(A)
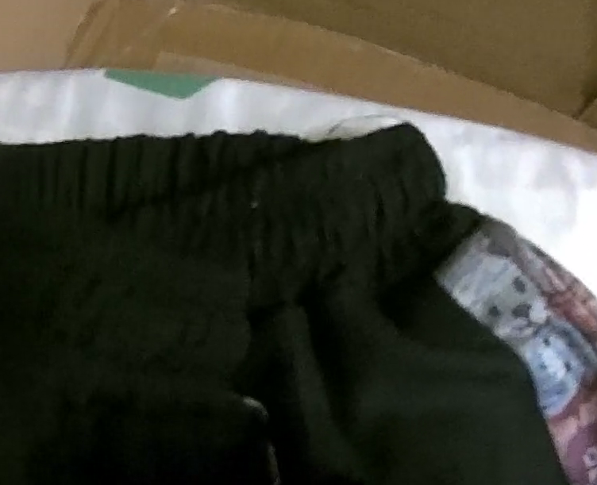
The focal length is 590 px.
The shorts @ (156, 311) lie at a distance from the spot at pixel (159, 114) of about 92 millimeters.
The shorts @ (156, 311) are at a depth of 145 millimeters.
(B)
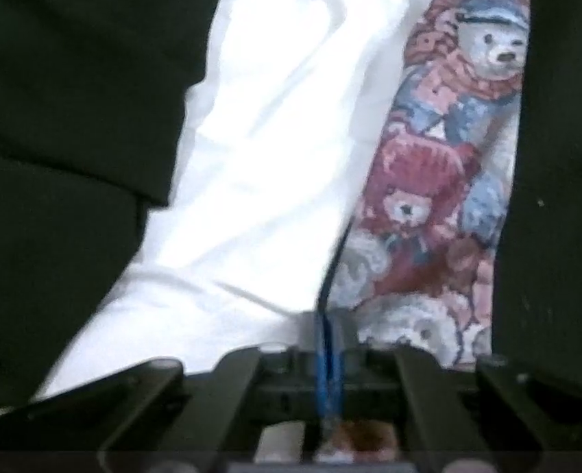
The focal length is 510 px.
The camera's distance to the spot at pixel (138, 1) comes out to 160 millimeters.
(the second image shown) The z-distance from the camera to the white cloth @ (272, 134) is 176 millimeters.
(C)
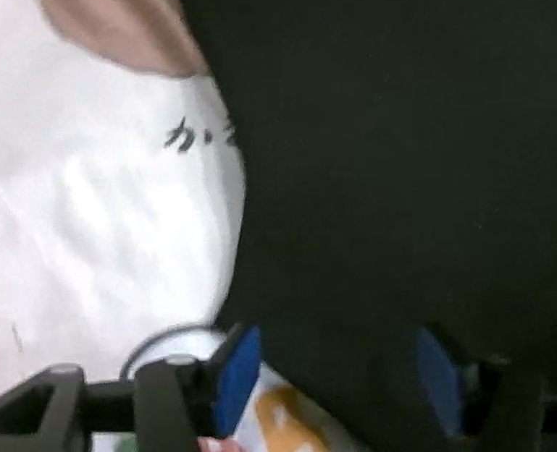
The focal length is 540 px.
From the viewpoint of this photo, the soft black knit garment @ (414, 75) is 273 millimeters away.
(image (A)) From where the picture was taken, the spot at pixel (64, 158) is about 166 millimeters away.
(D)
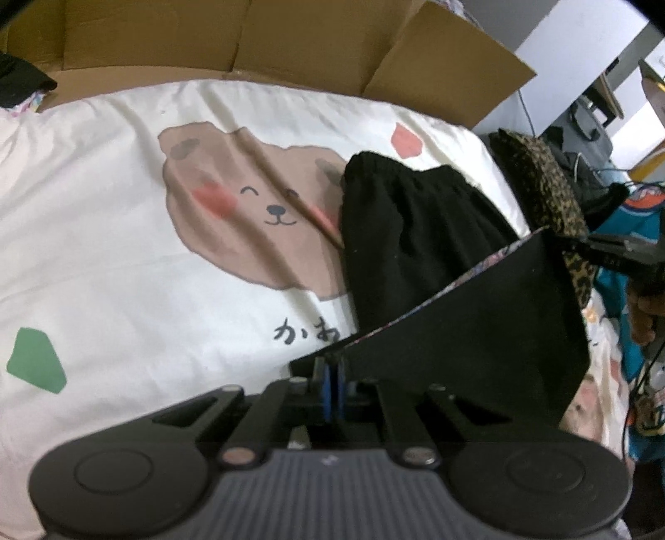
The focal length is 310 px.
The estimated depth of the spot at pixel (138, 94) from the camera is 228 millimeters.
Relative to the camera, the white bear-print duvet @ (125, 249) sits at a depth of 171 millimeters.
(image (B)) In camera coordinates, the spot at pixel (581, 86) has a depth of 157 millimeters.
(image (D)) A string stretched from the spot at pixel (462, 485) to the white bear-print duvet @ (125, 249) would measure 217 millimeters.
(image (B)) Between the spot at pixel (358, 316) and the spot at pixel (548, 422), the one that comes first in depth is the spot at pixel (548, 422).
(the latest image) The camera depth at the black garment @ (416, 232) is 240 millimeters.
